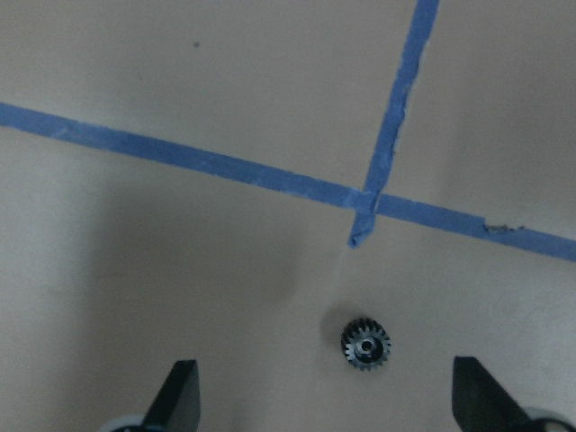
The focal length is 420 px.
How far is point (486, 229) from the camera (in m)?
0.196
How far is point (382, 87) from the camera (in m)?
0.187
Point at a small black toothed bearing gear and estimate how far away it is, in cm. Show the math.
Pixel: (364, 341)
Opposite edges: (350, 322), (379, 364)
Apparent size = sqrt((379 - 350)**2 + (364 - 322)**2) = 51 px
True size ~ 2.3 cm
Distance from the camera = focal length * true size / apparent size = 420 * 2.3 / 51 = 18.9 cm
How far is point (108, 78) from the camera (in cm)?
18.2
